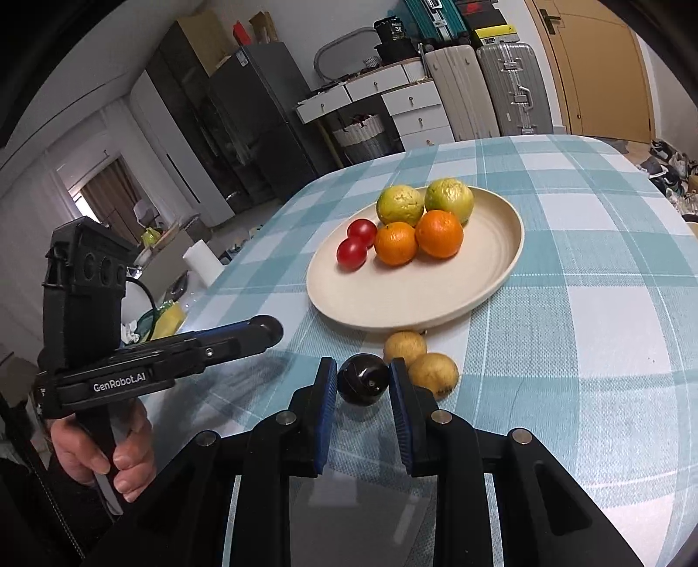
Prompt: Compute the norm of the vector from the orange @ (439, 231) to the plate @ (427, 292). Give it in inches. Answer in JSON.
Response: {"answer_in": 2}

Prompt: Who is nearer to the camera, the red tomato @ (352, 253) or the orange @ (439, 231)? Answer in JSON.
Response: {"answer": "orange"}

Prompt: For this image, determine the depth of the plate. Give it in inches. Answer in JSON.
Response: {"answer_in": 8}

